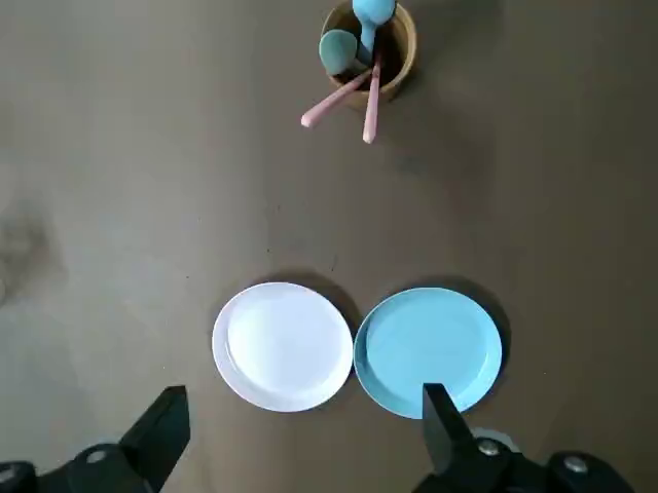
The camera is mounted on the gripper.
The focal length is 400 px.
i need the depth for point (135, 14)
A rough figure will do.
Roughly 45 centimeters
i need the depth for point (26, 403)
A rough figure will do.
Roughly 59 centimeters
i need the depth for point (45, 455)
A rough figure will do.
Roughly 61 centimeters
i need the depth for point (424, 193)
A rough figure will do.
Roughly 47 centimeters
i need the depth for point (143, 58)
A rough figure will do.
Roughly 46 centimeters
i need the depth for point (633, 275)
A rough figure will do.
Roughly 47 centimeters
